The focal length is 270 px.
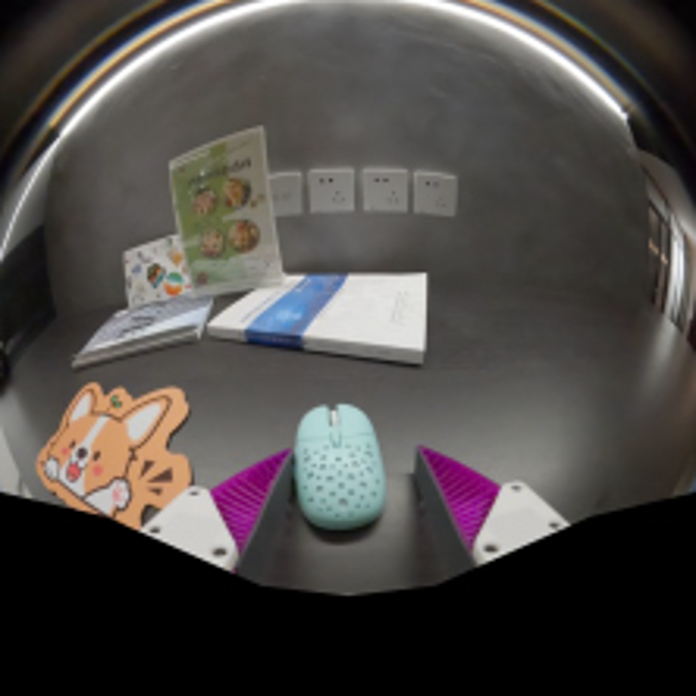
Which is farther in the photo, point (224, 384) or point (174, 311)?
point (174, 311)

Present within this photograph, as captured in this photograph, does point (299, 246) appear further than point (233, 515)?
Yes

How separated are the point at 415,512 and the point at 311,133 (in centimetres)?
59.3

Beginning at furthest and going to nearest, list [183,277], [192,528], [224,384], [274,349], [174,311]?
[183,277], [174,311], [274,349], [224,384], [192,528]

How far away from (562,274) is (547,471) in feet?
2.005

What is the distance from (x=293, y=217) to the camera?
1.623 feet

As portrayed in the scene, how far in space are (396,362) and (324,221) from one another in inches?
13.48

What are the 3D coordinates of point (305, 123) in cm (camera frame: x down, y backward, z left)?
(-43.6, -39.2, 8.3)

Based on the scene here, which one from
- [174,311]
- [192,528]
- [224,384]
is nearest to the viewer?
[192,528]

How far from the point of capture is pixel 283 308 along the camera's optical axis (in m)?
0.387

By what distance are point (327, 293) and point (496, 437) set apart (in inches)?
12.73

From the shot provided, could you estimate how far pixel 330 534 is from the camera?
144 millimetres

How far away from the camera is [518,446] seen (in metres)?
0.191

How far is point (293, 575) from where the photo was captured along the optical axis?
11.7 cm

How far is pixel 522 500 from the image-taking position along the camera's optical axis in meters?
0.077

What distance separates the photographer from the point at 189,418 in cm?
23.3

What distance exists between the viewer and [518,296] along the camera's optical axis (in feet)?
1.621

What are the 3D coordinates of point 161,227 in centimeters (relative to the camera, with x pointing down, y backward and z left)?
(-28.7, -49.0, 44.4)

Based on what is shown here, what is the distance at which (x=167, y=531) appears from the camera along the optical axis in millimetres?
61

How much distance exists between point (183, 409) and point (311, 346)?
0.543 feet

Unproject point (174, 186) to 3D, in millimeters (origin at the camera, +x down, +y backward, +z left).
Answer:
(-317, -382, 343)

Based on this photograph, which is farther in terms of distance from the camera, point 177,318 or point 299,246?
point 299,246

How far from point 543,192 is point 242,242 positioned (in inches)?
26.24
